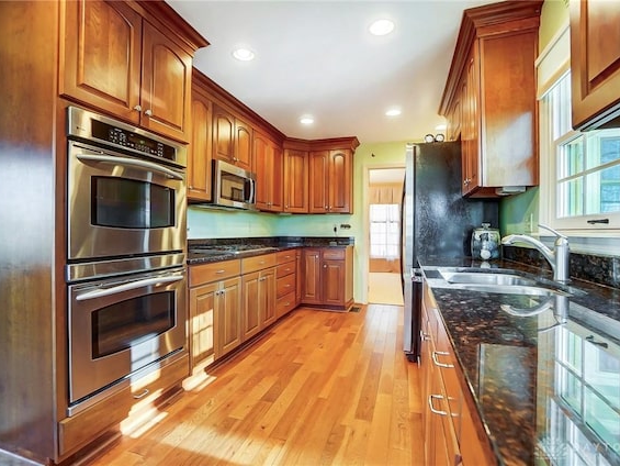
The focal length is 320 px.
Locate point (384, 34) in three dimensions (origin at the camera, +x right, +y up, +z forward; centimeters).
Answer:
(49, 130, 209)

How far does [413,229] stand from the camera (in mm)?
2666

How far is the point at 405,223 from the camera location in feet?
9.02

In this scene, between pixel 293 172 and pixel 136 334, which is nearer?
pixel 136 334

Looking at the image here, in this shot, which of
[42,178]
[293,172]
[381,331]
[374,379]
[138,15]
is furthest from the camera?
[293,172]

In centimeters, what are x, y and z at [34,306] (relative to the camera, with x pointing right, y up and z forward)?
(-121, -32, 138)

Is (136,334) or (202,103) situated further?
(202,103)

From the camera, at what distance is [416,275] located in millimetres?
2547

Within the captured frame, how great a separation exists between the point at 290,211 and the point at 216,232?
4.24 feet

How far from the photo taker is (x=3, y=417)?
4.78ft

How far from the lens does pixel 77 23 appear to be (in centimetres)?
139

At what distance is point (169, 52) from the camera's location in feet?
6.35

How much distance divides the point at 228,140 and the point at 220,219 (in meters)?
0.89

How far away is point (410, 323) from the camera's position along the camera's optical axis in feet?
8.84

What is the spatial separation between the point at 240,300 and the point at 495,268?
1981 millimetres

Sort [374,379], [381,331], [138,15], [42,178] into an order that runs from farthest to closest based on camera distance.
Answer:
[381,331], [374,379], [138,15], [42,178]

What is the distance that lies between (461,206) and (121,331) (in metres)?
2.55

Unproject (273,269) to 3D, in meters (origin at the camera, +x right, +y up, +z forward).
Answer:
(-0.40, -0.41, 3.50)

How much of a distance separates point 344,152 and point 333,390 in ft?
10.7

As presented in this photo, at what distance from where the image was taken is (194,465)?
4.81 feet

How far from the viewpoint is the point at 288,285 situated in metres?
3.92

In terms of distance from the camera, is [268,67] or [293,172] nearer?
[268,67]

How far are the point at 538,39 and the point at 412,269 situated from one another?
5.56 feet
